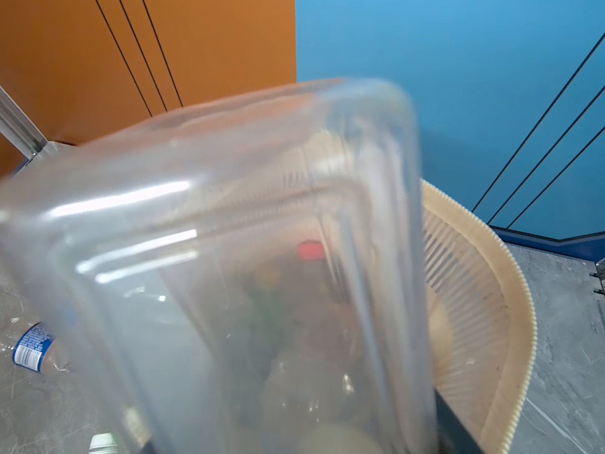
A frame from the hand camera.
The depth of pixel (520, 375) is 7.2 inches.
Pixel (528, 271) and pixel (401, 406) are 22.9 inches apart.
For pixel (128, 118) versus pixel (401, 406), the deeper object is pixel (128, 118).
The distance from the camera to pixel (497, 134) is 16.1 inches.
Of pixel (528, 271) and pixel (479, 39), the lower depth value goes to pixel (479, 39).
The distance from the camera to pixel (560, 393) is 17.6 inches.
